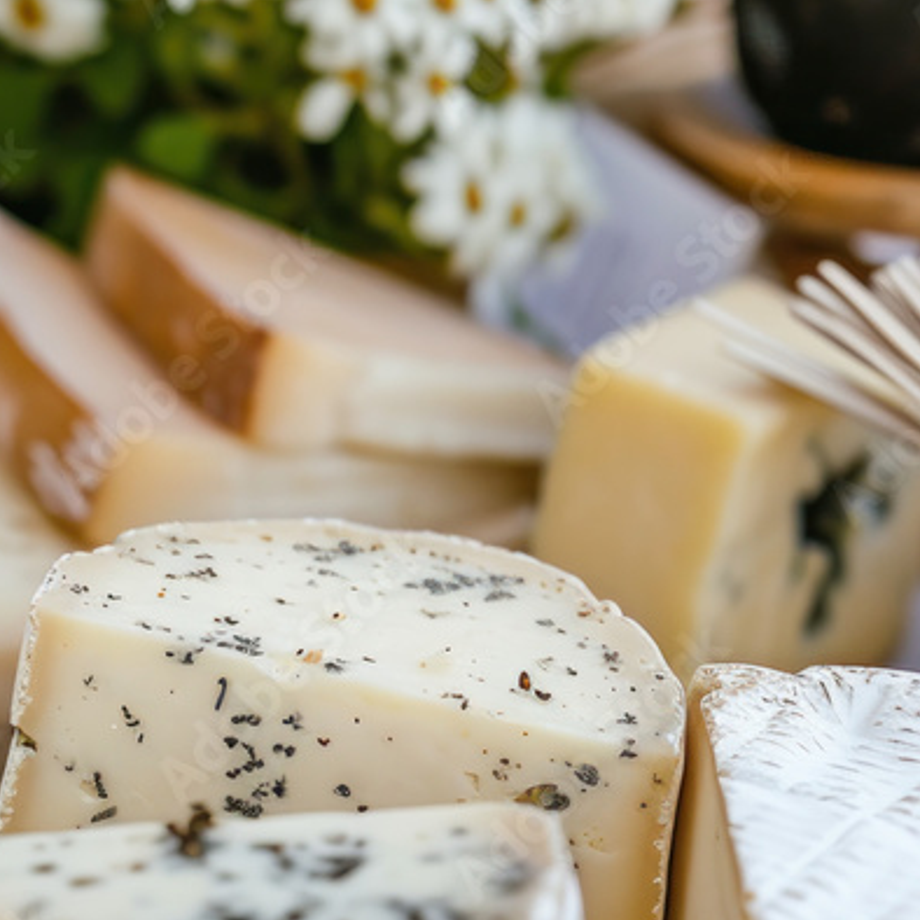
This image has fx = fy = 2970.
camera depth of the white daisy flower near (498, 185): 21.8 in
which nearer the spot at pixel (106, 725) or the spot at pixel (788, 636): the spot at pixel (106, 725)
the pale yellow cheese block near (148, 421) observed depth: 21.0 in
